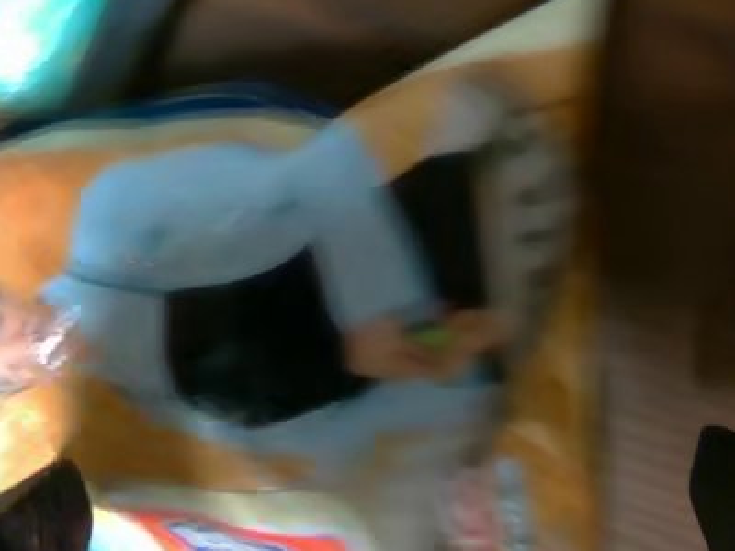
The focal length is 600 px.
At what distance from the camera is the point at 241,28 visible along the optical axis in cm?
11.1

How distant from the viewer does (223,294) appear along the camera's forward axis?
0.262 feet

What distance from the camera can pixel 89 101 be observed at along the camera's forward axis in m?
0.110

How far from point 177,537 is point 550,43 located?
0.092m

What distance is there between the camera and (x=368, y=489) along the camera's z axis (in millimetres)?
87

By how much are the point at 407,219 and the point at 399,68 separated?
4.1 cm

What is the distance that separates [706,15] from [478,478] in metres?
0.083

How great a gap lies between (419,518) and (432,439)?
0.045 feet

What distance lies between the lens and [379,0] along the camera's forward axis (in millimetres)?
106

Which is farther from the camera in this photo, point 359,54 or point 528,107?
point 359,54

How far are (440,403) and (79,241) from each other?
0.181 ft

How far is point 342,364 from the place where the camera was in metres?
0.082

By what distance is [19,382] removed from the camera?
3.49 inches

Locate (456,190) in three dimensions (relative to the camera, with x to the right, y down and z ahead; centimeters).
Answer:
(1.2, -1.1, 7.9)

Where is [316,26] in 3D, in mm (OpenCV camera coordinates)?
(-9, -45, 109)

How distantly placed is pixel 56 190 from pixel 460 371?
0.062 m

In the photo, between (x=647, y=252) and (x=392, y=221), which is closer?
(x=392, y=221)

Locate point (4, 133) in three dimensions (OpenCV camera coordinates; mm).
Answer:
(-75, -29, 123)

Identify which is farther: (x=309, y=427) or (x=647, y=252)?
(x=647, y=252)

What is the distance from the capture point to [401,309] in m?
0.081

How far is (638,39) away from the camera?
0.100 meters
